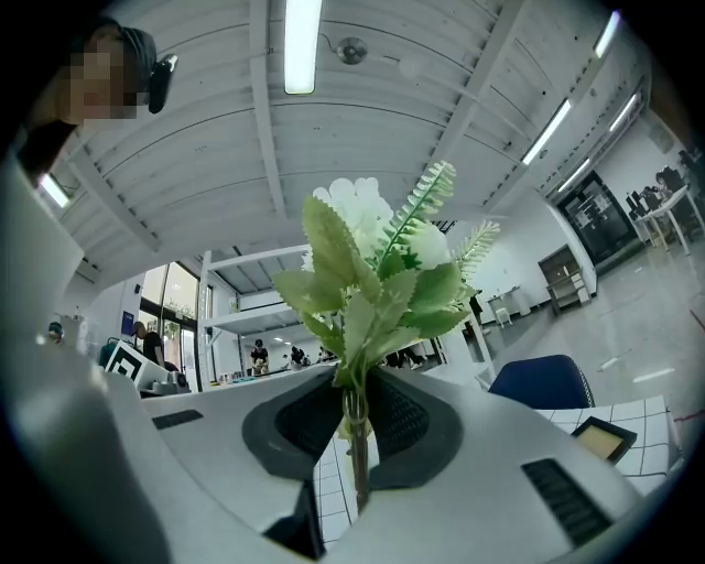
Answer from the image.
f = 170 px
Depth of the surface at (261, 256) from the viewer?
111.4 centimetres
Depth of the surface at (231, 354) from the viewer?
486.8 centimetres
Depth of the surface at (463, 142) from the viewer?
155.2 centimetres
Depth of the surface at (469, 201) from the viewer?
271.6 centimetres
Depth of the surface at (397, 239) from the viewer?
10.6 centimetres
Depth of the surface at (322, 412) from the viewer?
7.4 centimetres
